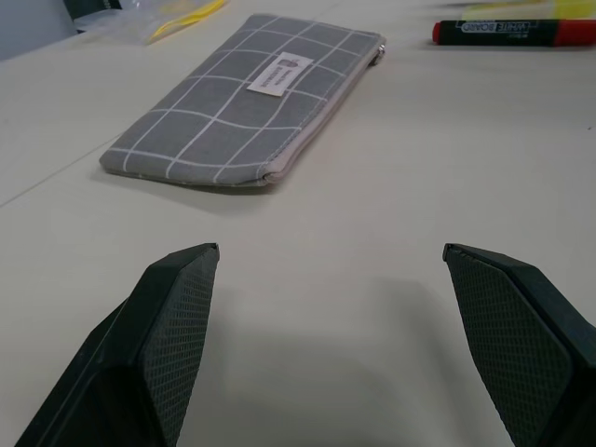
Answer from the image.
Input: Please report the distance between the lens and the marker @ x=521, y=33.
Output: 29.4cm
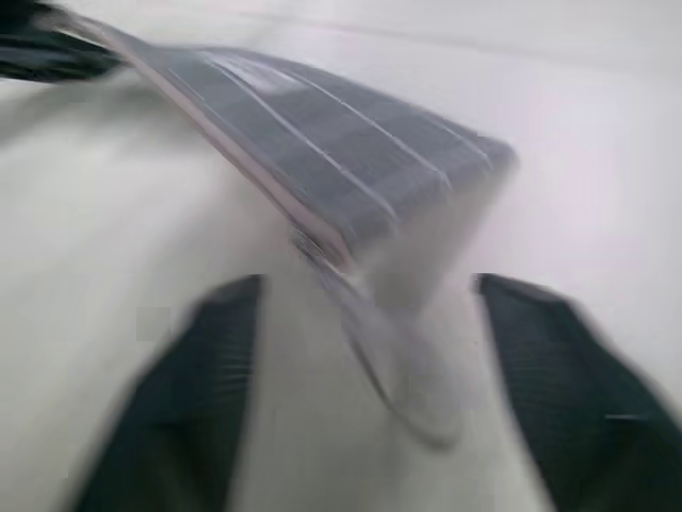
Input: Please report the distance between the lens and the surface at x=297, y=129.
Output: 14.8cm
